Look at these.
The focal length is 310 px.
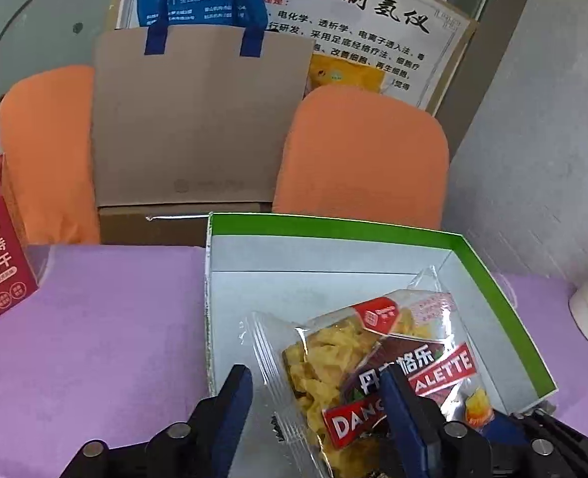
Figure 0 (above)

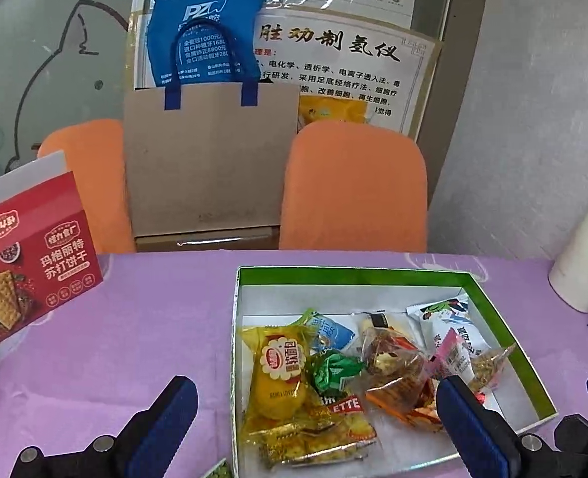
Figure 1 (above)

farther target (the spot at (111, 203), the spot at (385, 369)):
the spot at (111, 203)
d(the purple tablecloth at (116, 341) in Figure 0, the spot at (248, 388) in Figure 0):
16.6 centimeters
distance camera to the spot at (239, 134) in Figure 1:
69.8 centimeters
